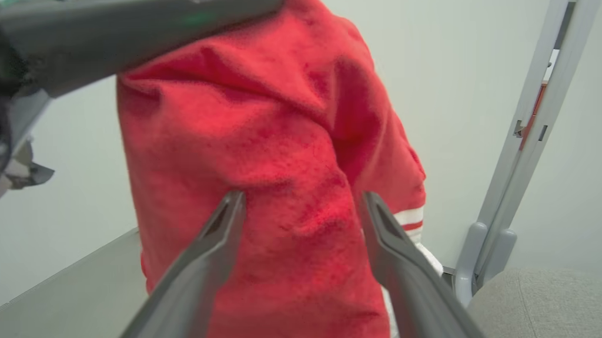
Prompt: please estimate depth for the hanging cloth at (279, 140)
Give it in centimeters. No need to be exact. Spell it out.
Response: Eleven centimetres.

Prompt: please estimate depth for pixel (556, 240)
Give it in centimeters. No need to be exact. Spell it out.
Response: Sixty-seven centimetres.

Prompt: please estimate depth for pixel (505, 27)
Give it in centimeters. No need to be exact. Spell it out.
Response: Fifty-nine centimetres.

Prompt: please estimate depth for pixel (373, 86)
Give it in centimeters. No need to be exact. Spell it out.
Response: Eleven centimetres.

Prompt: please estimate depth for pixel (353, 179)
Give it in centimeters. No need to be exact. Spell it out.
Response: Twelve centimetres.

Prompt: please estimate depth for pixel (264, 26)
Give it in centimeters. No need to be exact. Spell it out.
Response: Eleven centimetres.

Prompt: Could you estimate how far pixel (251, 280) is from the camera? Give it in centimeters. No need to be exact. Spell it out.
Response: Eleven centimetres.

